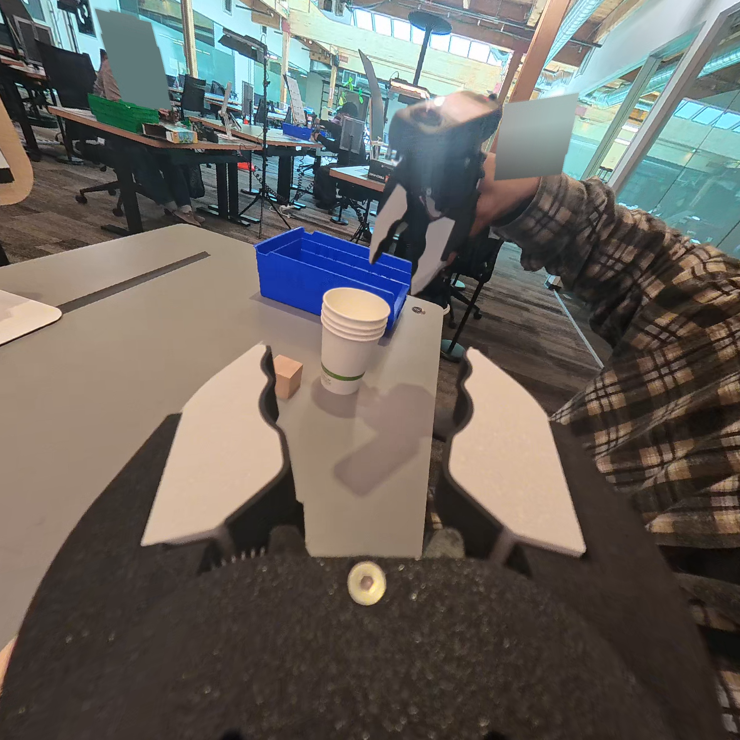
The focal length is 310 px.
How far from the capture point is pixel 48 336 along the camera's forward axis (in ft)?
1.389

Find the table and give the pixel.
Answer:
(120, 360)

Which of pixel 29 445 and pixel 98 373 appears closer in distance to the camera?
pixel 29 445

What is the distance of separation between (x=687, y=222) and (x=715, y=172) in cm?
36.1

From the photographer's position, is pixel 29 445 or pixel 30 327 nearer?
pixel 29 445

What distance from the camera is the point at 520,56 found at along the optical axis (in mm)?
4822

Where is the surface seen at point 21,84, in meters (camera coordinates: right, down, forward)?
(-3.488, -2.860, 3.106)

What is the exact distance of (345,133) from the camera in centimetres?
346.6

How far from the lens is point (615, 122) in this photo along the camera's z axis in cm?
379.4

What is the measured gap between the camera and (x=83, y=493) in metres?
0.285

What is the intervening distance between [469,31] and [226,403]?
750.9cm

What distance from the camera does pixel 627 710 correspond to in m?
0.038

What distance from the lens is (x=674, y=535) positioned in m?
0.244

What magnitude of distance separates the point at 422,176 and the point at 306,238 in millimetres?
504

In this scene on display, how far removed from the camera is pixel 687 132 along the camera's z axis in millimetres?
2636

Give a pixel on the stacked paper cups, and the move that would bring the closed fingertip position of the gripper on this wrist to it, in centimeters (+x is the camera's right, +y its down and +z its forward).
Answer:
(352,340), offset (-2.2, -2.8, 25.4)

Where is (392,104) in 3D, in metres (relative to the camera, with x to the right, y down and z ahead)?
(0.215, -2.539, 2.966)

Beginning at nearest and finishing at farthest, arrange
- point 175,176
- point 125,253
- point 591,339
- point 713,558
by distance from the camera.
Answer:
point 713,558, point 125,253, point 175,176, point 591,339

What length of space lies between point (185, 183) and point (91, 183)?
1.249 metres
